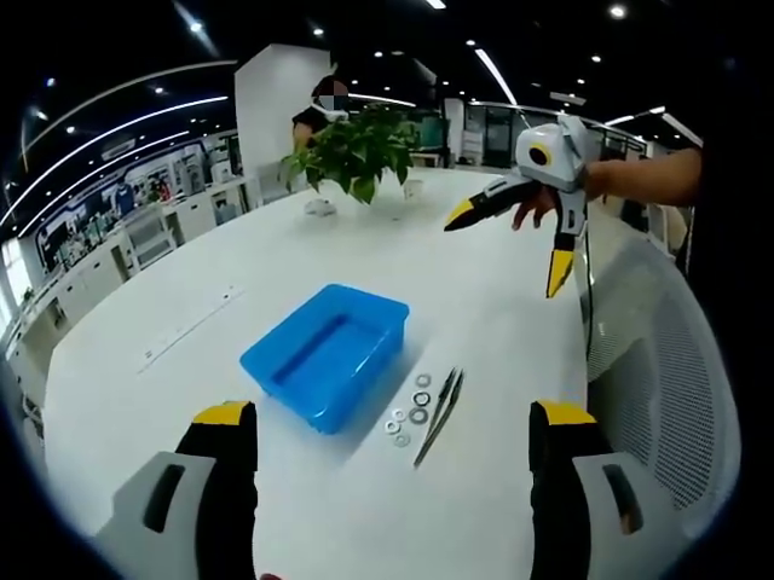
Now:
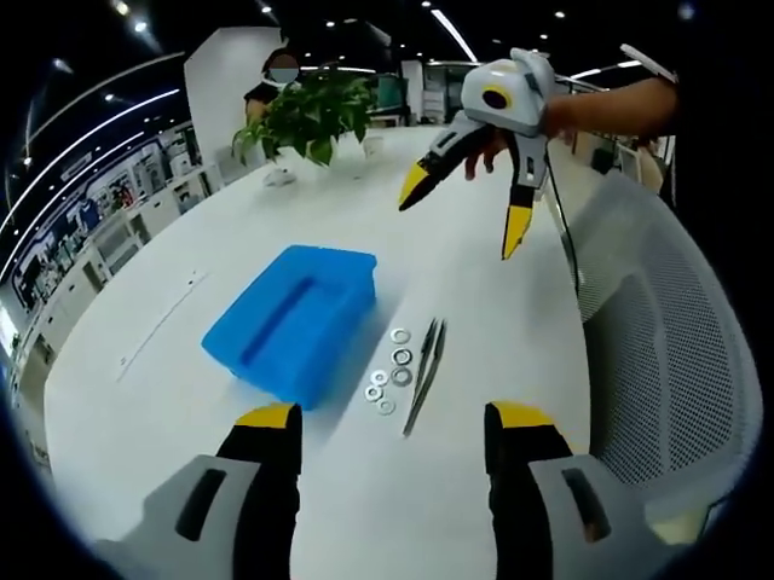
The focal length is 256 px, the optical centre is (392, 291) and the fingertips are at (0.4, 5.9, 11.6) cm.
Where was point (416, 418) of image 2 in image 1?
[427, 452]
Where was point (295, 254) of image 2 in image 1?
[334, 292]
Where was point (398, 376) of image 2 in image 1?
[416, 415]
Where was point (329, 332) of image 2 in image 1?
[362, 371]
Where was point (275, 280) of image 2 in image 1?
[313, 314]
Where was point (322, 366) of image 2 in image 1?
[350, 399]
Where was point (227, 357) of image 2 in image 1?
[261, 375]
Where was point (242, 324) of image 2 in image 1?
[279, 348]
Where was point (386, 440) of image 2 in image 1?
[398, 470]
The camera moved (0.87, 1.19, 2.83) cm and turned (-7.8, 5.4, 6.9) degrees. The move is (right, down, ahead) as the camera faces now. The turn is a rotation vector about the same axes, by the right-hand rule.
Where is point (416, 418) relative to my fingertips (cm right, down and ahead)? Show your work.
In image 1: (427, 452)
Lens distortion: too large to triangulate
Depth: about 18.8 cm
Right of the camera: about 1.9 cm
Down from the camera: about 10.2 cm
Offset = (right, down, depth) - fingertips = (1.9, 10.2, 18.8) - (0.4, 5.9, 11.6) = (1.5, 4.3, 7.2) cm
Between the fingers? no
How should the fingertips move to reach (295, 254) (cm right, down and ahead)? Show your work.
In image 1: (334, 292)
Lens distortion: too large to triangulate
Depth: about 29.4 cm
Right of the camera: about -11.8 cm
Down from the camera: about -4.5 cm
Offset = (right, down, depth) - fingertips = (-11.8, -4.5, 29.4) - (0.4, 5.9, 11.6) = (-12.2, -10.4, 17.8) cm
Between the fingers? no
